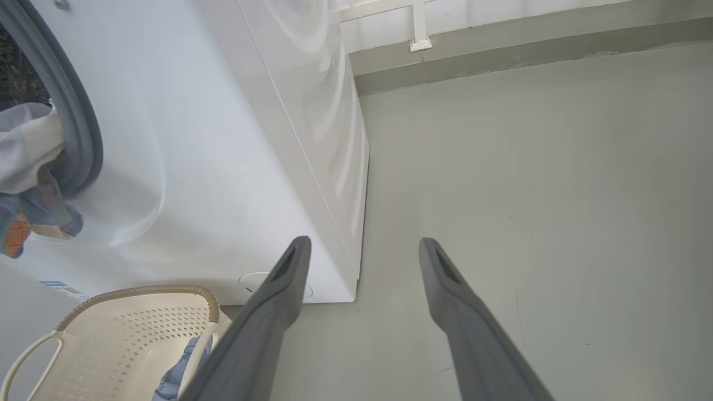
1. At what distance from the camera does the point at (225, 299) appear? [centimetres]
42.1 centimeters, roughly.
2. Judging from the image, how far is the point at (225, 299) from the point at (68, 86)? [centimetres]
It's about 33.6 centimeters.
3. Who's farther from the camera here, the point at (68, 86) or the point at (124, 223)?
The point at (124, 223) is further.
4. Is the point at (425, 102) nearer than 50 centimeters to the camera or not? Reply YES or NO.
NO
